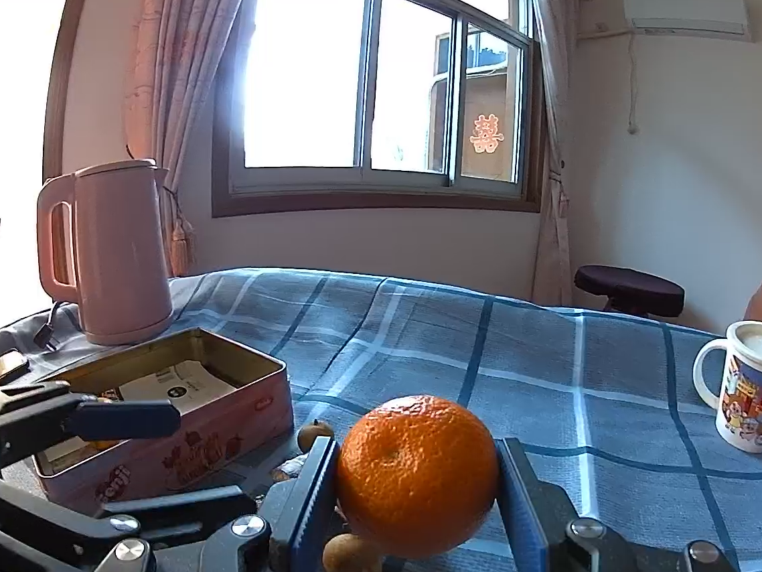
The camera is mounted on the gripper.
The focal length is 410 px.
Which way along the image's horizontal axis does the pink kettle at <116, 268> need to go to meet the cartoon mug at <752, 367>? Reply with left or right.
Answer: Right.
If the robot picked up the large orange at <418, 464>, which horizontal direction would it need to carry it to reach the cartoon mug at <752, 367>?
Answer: Right.
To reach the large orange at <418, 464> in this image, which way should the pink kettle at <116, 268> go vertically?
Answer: Down.
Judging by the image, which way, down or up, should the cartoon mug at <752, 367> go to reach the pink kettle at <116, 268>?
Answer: Up.
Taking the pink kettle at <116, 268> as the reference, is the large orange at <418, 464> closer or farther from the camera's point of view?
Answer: Closer.
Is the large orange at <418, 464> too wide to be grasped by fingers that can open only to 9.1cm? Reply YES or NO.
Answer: NO.
